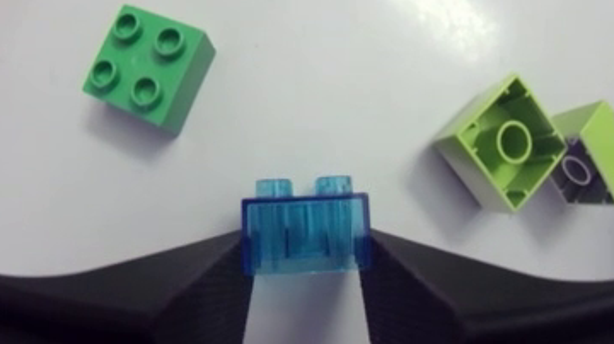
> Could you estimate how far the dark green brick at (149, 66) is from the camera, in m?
0.108 metres.
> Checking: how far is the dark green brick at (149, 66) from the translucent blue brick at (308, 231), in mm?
67 millimetres.
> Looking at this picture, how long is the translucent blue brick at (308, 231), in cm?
3.2 centimetres.
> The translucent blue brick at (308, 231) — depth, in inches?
3.7 inches.
